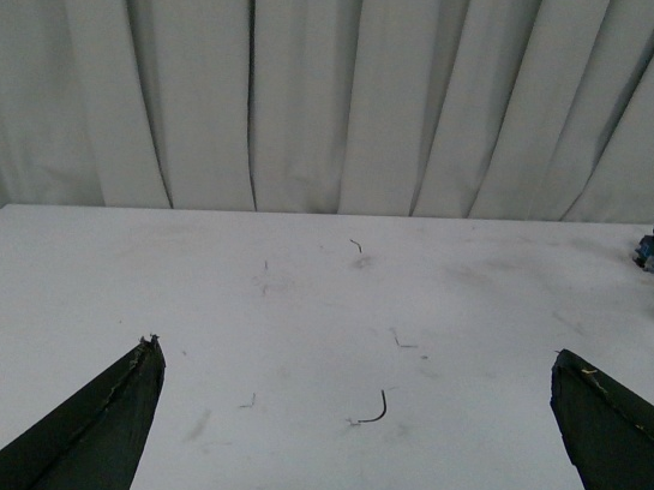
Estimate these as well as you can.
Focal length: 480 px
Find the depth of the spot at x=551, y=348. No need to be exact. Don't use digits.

Forty-nine centimetres

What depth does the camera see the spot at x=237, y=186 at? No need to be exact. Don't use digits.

Sixty-seven centimetres

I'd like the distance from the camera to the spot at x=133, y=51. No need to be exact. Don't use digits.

Fifty-five centimetres

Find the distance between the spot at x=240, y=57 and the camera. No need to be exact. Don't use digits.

Fifty-six centimetres

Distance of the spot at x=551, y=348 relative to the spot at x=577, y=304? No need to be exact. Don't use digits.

Ten centimetres

